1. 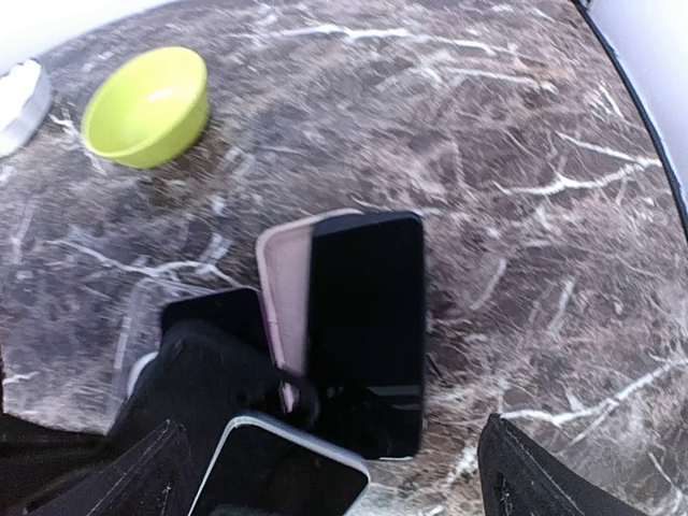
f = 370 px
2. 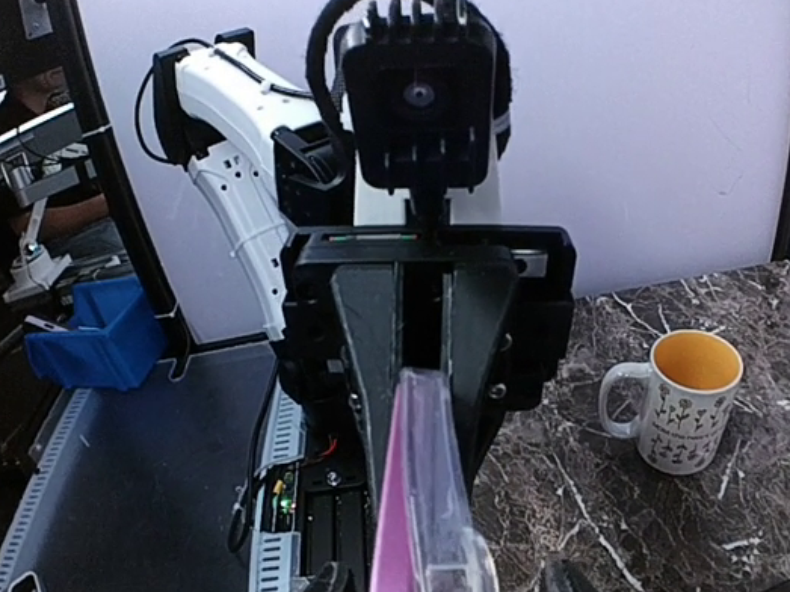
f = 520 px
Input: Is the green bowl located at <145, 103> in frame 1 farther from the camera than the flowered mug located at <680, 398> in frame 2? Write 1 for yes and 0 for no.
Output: 0
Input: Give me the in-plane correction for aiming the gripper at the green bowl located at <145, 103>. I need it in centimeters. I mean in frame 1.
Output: 17.3 centimetres left, then 9.2 centimetres up
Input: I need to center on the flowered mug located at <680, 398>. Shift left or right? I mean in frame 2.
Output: right
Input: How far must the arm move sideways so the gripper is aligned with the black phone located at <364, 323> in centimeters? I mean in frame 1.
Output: 1.7 centimetres right
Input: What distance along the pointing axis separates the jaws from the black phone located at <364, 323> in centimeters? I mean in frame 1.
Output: 10.9 centimetres
